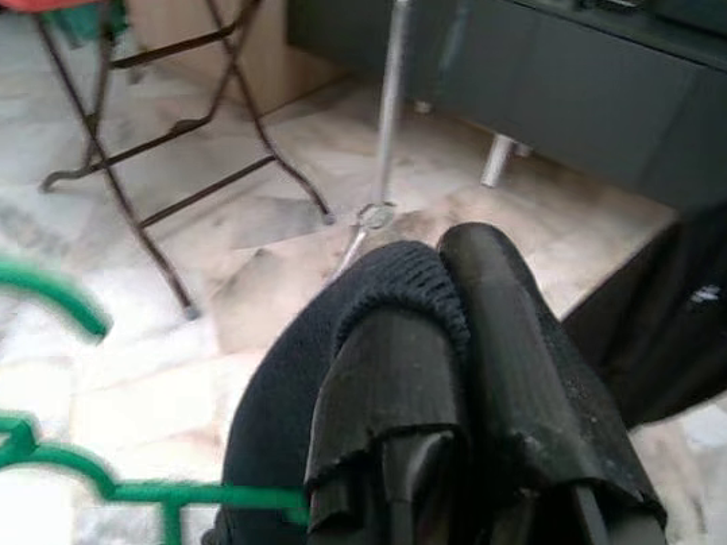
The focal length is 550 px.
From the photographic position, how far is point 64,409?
39.59 inches

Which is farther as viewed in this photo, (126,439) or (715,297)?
(126,439)

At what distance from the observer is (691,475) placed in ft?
3.439

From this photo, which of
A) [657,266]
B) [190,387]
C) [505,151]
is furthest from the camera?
[505,151]

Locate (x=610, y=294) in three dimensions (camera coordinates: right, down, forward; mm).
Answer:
(275, 25, 612)

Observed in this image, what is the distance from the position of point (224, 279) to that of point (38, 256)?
434mm

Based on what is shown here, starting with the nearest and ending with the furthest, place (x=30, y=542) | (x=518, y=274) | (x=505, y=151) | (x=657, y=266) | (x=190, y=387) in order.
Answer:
(x=518, y=274) < (x=657, y=266) < (x=30, y=542) < (x=190, y=387) < (x=505, y=151)

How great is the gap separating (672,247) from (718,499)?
74.3 cm

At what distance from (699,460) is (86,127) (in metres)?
1.396

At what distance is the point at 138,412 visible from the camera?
1.016m

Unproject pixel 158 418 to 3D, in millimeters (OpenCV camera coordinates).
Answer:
(-378, 270, 1011)

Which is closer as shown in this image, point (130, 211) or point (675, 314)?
point (675, 314)

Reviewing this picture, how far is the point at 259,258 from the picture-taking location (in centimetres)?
133.7

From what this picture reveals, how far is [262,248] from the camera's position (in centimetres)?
136.2

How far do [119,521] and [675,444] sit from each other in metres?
1.045

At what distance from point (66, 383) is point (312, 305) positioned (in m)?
1.117

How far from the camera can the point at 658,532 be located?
0.067 m

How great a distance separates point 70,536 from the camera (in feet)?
2.817

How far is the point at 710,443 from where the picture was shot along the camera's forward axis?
1107mm

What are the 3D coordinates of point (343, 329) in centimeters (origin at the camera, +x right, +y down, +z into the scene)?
(-0.2, 0.7, 6.8)

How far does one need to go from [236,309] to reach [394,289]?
1.182m

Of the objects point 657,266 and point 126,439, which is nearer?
point 657,266

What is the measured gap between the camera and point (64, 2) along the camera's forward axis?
0.641 m
